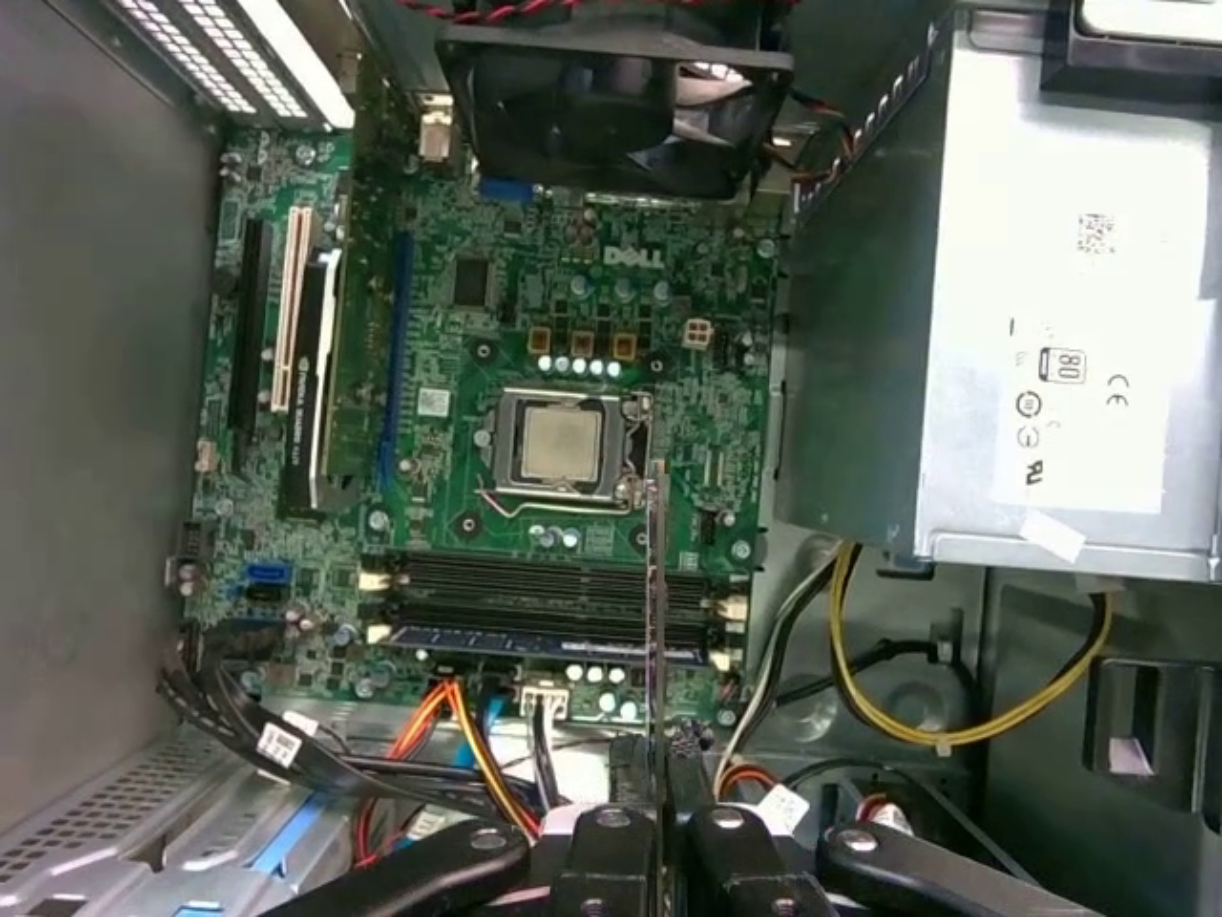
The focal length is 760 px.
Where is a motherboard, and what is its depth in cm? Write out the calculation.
Pixel: (455, 358)
Endpoints: (207, 365), (761, 437)
Size in the image = sqrt((761 - 207)^2 + (437 - 365)^2) = 559 px
True size: about 24.1 cm
Distance from the camera = focal length * true size / size in the image = 760 * 24.1 / 559 = 32.8 cm
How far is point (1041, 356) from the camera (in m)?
0.189
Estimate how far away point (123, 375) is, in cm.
27.5
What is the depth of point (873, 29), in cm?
20.3
